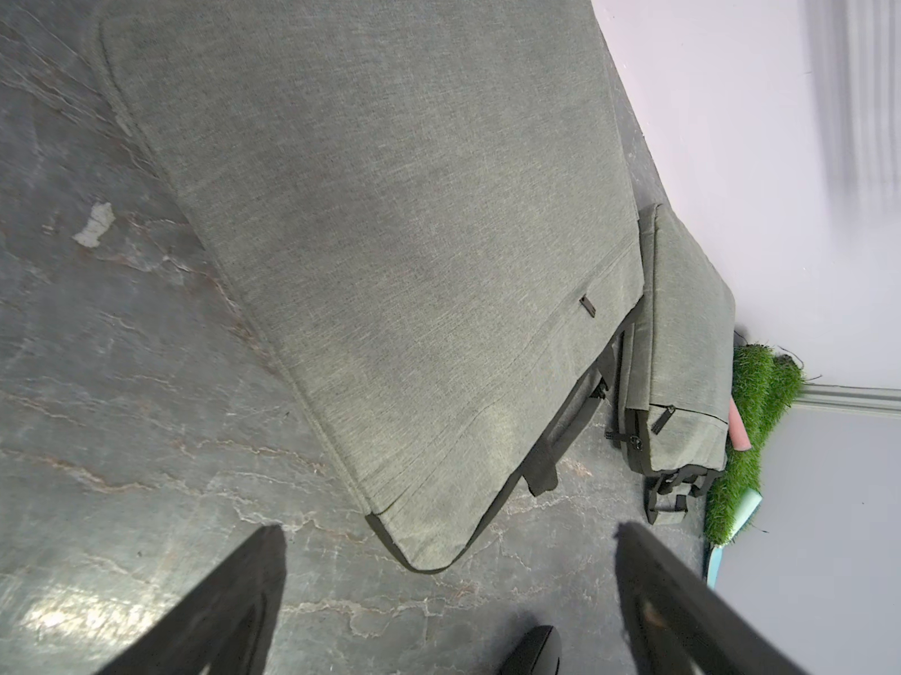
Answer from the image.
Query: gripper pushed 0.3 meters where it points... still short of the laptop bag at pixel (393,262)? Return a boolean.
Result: False
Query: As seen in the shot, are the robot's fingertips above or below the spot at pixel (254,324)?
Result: Below
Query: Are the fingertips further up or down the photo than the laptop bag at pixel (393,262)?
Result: Down
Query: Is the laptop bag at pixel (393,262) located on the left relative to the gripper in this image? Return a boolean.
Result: True
